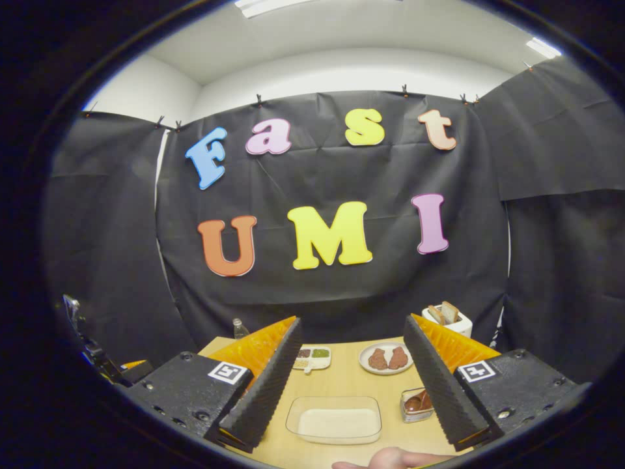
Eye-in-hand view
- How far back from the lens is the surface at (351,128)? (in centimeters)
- approximately 92.9 centimeters
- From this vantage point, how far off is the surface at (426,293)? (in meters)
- approximately 0.863 meters
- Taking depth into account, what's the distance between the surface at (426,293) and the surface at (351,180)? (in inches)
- approximately 28.4 inches
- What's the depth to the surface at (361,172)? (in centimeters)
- approximately 92.9 centimeters
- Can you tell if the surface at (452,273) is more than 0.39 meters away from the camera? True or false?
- true
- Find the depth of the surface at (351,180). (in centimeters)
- approximately 93.8 centimeters
